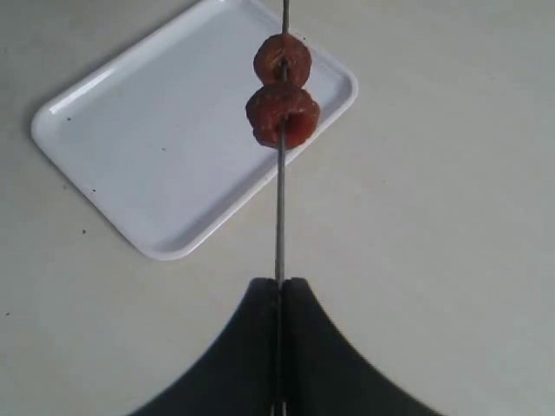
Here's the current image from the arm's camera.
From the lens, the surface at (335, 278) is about thirty-four centimetres away.
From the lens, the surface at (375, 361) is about thirty-two centimetres away.
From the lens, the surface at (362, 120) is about forty-one centimetres away.
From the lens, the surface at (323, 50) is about forty-three centimetres away.
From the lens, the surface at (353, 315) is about thirty-three centimetres away.
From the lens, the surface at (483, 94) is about forty-three centimetres away.
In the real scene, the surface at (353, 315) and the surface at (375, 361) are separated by four centimetres, point to point.
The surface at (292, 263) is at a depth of thirty-five centimetres.
